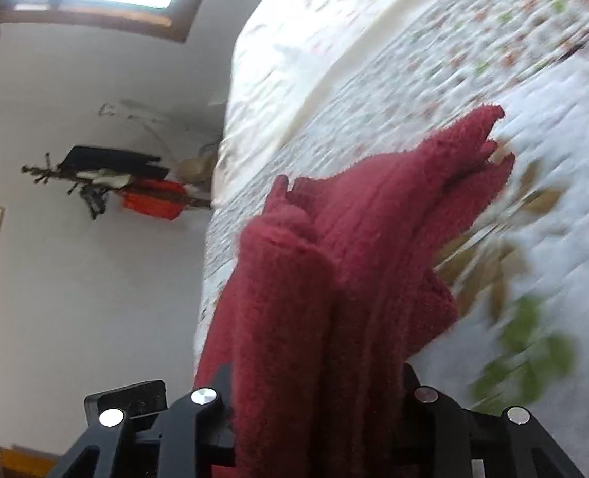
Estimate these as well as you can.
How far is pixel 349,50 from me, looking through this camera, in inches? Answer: ~16.5in
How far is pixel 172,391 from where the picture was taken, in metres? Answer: ~2.046m
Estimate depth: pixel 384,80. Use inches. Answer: ~13.3in
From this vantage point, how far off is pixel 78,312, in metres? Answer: ~1.819m
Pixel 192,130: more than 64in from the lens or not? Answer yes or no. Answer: Yes
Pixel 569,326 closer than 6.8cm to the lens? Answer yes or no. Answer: No
